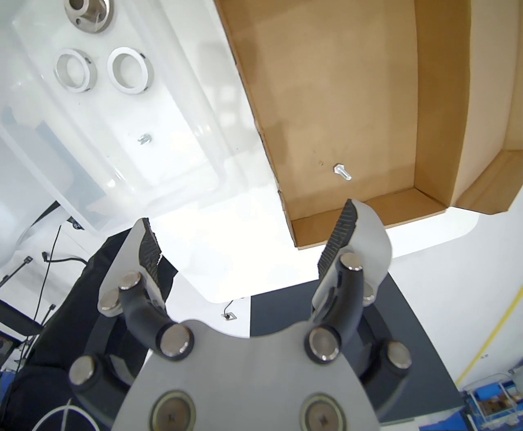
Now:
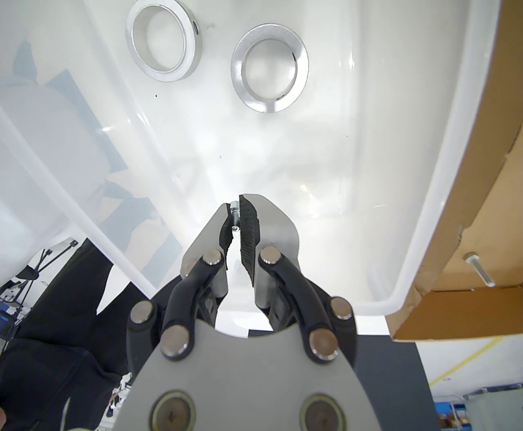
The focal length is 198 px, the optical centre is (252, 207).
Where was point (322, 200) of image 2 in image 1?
[208, 150]
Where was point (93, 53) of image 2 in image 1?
[41, 89]
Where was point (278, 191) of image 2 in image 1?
[176, 151]
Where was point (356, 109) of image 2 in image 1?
[193, 80]
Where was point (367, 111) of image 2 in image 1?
[199, 80]
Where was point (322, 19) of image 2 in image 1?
[149, 37]
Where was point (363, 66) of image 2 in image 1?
[183, 54]
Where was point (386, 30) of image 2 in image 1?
[185, 31]
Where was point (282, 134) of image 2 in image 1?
[159, 108]
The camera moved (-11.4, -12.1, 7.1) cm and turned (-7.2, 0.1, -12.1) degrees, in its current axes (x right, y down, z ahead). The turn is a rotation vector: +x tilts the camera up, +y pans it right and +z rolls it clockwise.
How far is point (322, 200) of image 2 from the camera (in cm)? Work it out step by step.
In image 1: (208, 150)
Lens distortion: small
Without the rotation = (208, 150) rotated by (7.2, -0.1, 12.1) degrees = (222, 113)
Parallax in x = 222 - 322 = -100 px
Pixels from centre = 222 - 252 = -30 px
Depth = (focal length * move right - pixels from centre * move ahead) / parallax = (198 * (-11.4) - (-30) * 7.1) / (-100) = (-2257.2 - (-213)) / (-100) = -2044.2 / (-100) = 20.4 cm
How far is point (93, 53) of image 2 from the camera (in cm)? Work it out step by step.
In image 1: (41, 89)
Lens distortion: too large to triangulate
Depth by eye ≈ 14.2 cm
